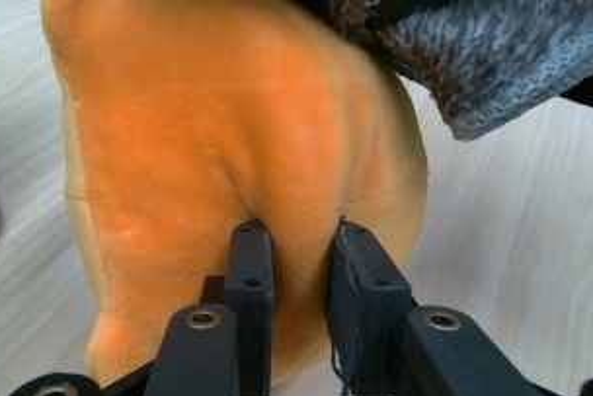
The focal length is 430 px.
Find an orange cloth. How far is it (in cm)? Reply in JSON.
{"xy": [240, 121], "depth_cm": 9.4}
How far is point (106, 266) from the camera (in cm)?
10.9
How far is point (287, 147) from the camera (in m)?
0.102
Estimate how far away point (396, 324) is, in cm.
7.7
